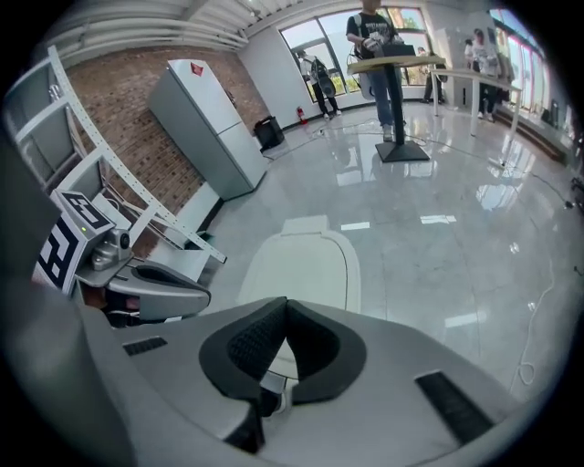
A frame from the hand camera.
1. how much deeper in the frame is point [199, 199] than point [207, 285]
Report lengths in inches. Tell me briefly.
Around 20.2 inches deeper.
2. how much behind point [378, 233] is point [224, 120]
Report lengths in inches. Tell me briefly.
My estimate is 17.4 inches.
3. Tell me the distance from the camera to the grey fridge at pixel [205, 124]. Report lengths in inches. Tell me briefly.
About 35.8 inches.
4. Looking at this photo, what's the depth of point [322, 191] (inches)? Tell me briefly.
Looks like 37.1 inches.
